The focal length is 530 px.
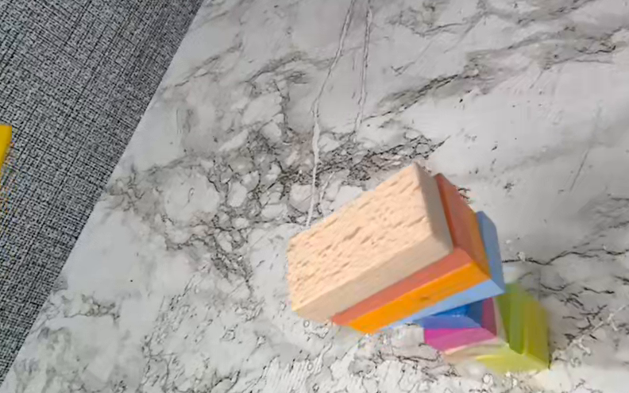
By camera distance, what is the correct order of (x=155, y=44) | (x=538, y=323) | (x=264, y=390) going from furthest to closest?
(x=155, y=44)
(x=264, y=390)
(x=538, y=323)

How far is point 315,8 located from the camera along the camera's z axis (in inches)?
23.07

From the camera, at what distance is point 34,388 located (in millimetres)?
633

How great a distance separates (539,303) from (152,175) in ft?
1.663

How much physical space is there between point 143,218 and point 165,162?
0.067m

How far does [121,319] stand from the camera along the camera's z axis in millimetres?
574

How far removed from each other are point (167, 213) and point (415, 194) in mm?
472

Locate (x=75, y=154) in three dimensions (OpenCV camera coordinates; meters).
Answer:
(-0.311, -0.053, 0.798)

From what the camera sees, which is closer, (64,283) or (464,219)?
(464,219)

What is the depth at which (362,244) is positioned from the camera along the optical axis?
17.6 centimetres

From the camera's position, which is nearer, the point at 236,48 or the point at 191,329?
the point at 191,329

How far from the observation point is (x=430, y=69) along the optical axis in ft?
1.374

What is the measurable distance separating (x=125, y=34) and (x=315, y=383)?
0.629 m

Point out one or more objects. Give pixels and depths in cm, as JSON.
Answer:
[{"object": "tower", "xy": [418, 277], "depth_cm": 17.8}]

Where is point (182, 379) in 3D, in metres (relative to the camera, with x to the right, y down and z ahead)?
(-0.103, 0.141, 0.465)

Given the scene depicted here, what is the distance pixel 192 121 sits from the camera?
662 mm

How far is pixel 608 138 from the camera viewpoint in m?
0.286

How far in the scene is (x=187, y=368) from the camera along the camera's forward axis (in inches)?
18.34
